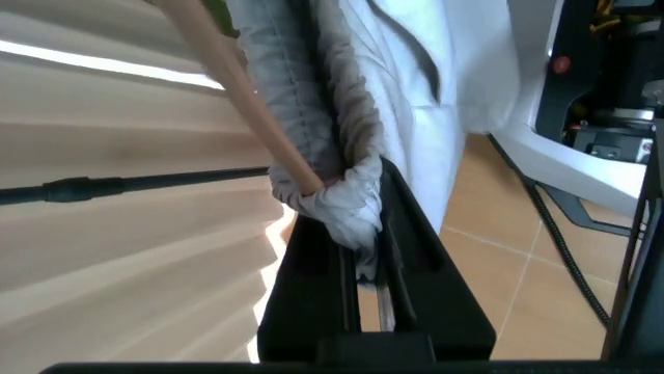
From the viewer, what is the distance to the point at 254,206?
1.02m

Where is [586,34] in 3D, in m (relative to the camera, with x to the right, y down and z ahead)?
(0.486, -0.289, 0.629)

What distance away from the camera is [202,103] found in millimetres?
776

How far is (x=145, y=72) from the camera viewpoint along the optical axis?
0.65m

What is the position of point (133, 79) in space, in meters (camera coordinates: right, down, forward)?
(-0.371, -0.205, 0.632)

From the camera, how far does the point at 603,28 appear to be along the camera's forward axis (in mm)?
627

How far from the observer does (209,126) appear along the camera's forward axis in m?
0.80

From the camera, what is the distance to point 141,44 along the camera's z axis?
0.64 m

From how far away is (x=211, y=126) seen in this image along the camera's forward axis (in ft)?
2.65

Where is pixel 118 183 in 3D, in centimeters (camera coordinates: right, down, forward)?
(-31.3, -0.6, 49.6)

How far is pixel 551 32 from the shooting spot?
0.65 meters

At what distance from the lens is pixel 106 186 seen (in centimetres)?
48.1
